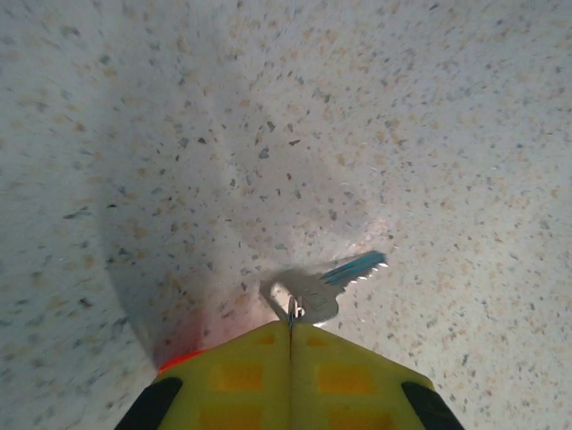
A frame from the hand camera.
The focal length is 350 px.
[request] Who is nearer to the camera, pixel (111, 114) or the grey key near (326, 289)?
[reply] Pixel (111, 114).
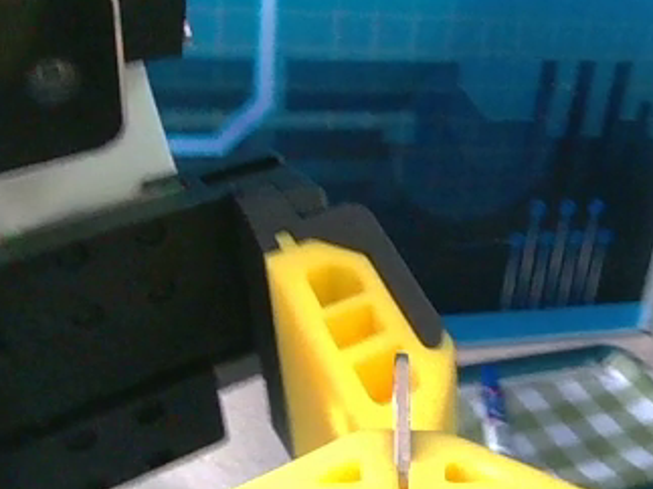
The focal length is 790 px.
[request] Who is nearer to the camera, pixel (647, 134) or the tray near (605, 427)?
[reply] The tray near (605, 427).
